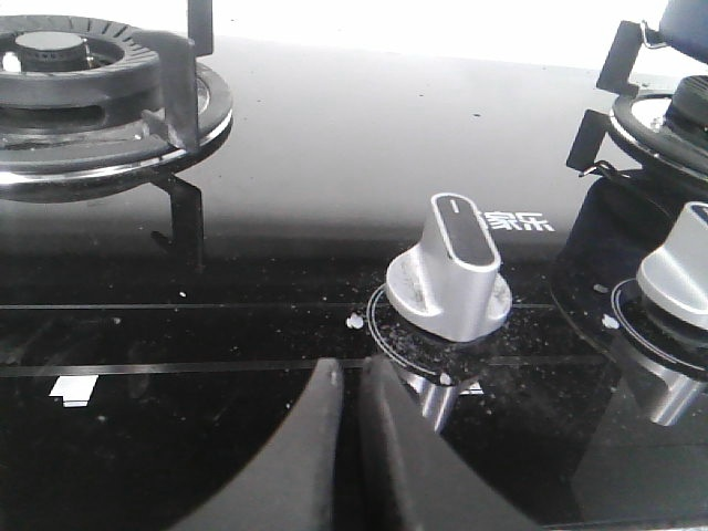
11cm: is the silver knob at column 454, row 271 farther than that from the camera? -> Yes
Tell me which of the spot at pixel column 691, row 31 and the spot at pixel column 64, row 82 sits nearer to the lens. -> Comparing how far the spot at pixel column 691, row 31 and the spot at pixel column 64, row 82 are from the camera, the nearer is the spot at pixel column 64, row 82.
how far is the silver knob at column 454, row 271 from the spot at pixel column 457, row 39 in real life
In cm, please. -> The spot at pixel column 457, row 39 and the silver knob at column 454, row 271 sit about 48.8cm from each other.
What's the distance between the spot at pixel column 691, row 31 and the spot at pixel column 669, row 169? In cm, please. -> A straight line from the spot at pixel column 691, row 31 to the spot at pixel column 669, row 169 would be 9.7cm long.
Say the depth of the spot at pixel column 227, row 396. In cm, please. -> Along the camera's viewing axis, the spot at pixel column 227, row 396 is 15.9cm out.
